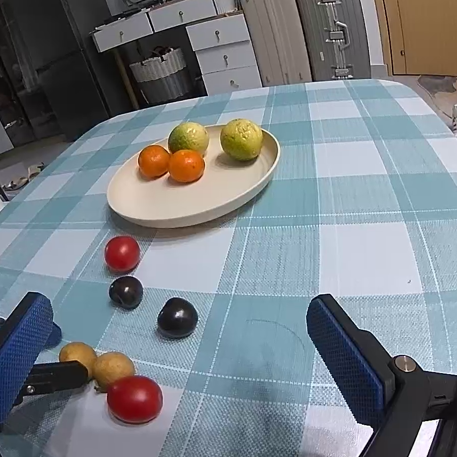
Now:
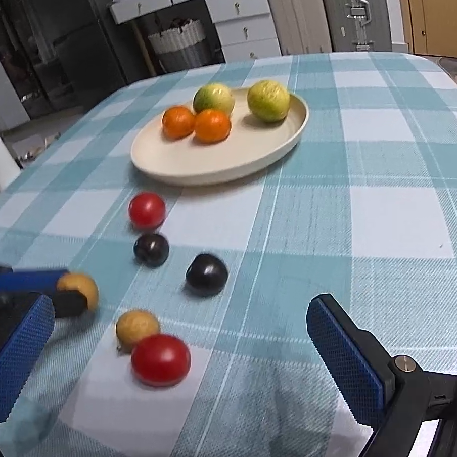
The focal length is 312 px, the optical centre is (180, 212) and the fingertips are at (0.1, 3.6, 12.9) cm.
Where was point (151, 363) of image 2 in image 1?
[126, 402]
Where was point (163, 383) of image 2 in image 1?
[137, 421]
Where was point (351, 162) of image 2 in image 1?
[322, 199]
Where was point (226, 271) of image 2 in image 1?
[196, 315]
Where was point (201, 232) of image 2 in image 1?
[173, 275]
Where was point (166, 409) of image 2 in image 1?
[140, 444]
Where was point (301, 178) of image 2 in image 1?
[271, 218]
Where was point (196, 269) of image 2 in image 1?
[167, 313]
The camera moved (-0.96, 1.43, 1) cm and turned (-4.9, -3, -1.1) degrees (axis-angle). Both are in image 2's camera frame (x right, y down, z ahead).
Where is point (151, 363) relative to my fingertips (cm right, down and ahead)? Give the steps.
In image 1: (126, 402)
Lens distortion: too large to triangulate
Depth ≈ 15.0 cm
Right of the camera ≈ -1.5 cm
Down from the camera ≈ 8.0 cm
Offset = (right, down, depth) − fingertips = (-1.5, 8.0, 15.0) − (0.1, 3.6, 12.9) = (-1.6, 4.4, 2.1) cm
If I closed now, would that point be between the fingertips? no
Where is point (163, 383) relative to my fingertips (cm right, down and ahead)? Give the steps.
In image 1: (137, 421)
Lens distortion: too large to triangulate
Depth ≈ 15.1 cm
Right of the camera ≈ -0.9 cm
Down from the camera ≈ 9.3 cm
Offset = (right, down, depth) − fingertips = (-0.9, 9.3, 15.1) − (0.1, 3.6, 12.9) = (-1.0, 5.7, 2.2) cm
If I closed now, would that point be between the fingertips? no
